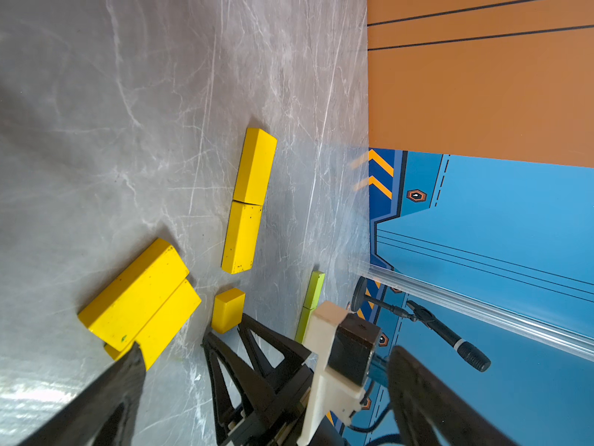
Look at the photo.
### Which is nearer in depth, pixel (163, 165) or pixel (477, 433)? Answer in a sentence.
From the camera's viewpoint, the closer of pixel (163, 165) and pixel (477, 433) is pixel (477, 433).

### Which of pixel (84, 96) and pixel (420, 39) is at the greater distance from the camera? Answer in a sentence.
Of pixel (84, 96) and pixel (420, 39), the one farther from the camera is pixel (420, 39).

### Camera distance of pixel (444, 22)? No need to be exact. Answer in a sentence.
From the viewpoint of this photo, pixel (444, 22) is 38 centimetres away.

